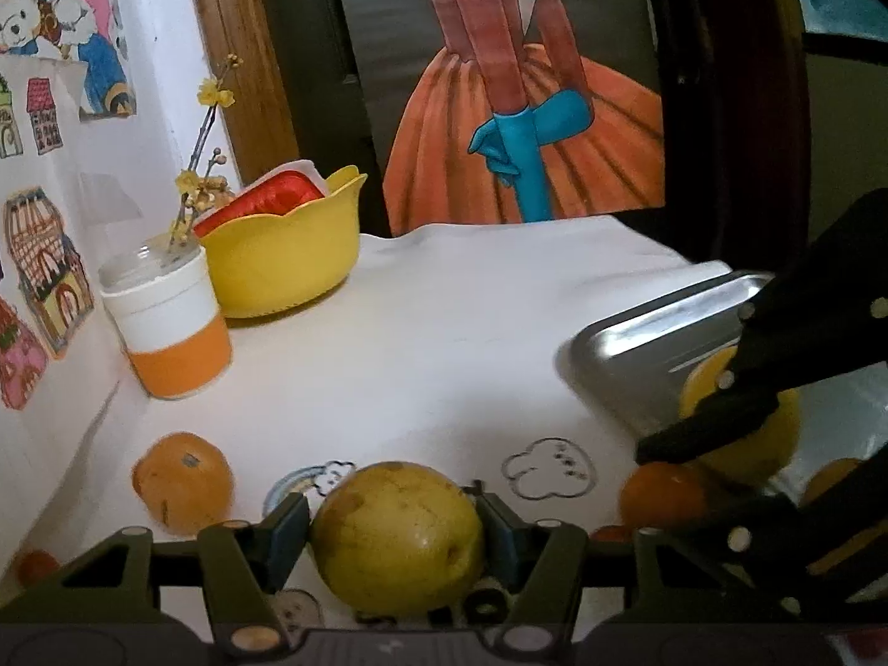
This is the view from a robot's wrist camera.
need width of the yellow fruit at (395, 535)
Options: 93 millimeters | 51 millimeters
51 millimeters

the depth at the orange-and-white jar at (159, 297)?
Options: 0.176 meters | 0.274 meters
0.274 meters

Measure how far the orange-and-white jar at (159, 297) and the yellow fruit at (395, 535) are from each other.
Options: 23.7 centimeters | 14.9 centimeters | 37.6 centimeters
23.7 centimeters

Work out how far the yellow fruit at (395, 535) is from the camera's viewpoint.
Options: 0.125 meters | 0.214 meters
0.125 meters

